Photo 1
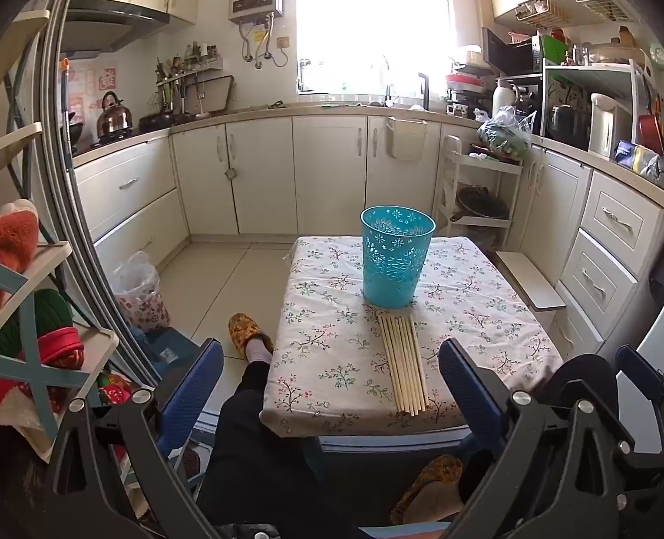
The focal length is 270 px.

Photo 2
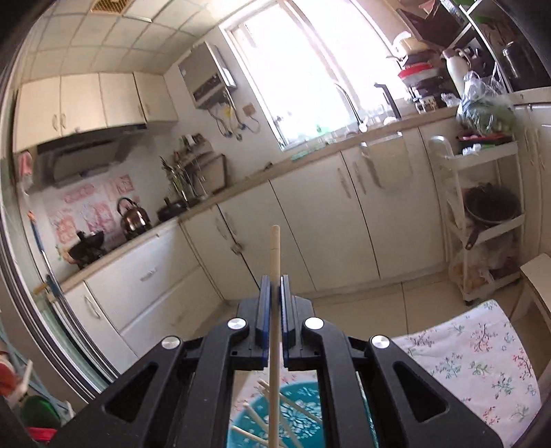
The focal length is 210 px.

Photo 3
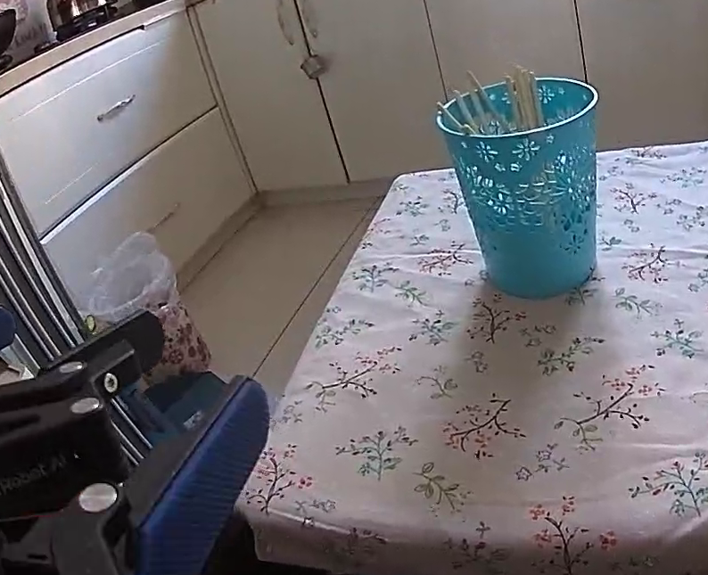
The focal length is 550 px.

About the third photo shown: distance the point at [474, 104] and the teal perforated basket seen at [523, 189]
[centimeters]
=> 11.3 centimeters
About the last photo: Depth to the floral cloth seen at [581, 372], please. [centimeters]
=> Approximately 36.8 centimeters.
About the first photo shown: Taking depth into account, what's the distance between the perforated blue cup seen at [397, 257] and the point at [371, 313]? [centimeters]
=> Around 11.8 centimeters.
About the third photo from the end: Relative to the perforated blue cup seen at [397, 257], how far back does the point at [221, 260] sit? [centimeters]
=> The point at [221, 260] is farther by 101.0 centimeters.
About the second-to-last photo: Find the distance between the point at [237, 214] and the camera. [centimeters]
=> Maybe 116.1 centimeters.
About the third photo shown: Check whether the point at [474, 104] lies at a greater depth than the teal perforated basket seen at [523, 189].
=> yes
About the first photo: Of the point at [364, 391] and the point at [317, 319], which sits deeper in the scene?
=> Farther: the point at [317, 319]
